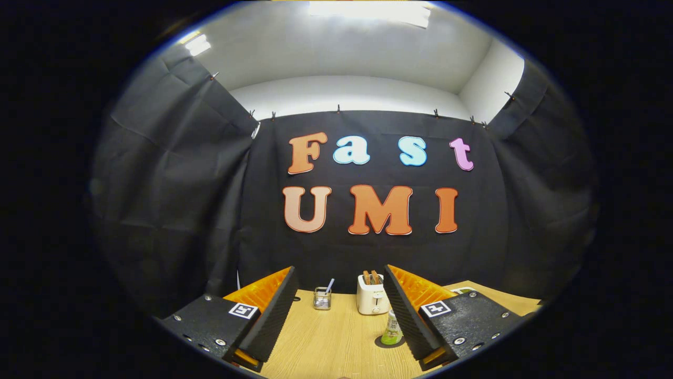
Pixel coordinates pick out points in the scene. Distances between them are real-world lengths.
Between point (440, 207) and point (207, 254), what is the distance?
129.5 centimetres

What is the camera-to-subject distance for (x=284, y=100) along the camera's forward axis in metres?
1.792

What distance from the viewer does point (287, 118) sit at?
1.179m

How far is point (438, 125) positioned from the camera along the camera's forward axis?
1016mm

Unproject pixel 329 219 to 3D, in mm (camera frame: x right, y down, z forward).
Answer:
(-61, 134, 875)

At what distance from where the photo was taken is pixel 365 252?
0.806m

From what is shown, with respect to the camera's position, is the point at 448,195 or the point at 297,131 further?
the point at 297,131

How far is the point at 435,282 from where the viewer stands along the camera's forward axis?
72.1 cm

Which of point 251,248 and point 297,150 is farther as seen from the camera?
point 297,150

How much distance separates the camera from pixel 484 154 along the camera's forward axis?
2.985 ft

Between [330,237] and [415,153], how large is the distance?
73.2 centimetres

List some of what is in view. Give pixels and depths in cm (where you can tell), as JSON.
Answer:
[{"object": "small glass cup", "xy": [322, 299]}, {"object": "wooden table", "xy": [331, 342]}, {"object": "flat white card", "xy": [462, 289]}, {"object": "white toaster", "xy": [371, 296], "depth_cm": 48.6}, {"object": "dark round coaster", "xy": [380, 345]}]

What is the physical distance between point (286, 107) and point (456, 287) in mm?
2468

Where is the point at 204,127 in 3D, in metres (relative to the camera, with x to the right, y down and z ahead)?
(-0.777, -0.447, 0.663)

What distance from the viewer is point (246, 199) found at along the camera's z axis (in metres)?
0.925

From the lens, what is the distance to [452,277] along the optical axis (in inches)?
28.21

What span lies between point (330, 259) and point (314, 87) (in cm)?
231.9

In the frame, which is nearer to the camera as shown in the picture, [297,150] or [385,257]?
[385,257]
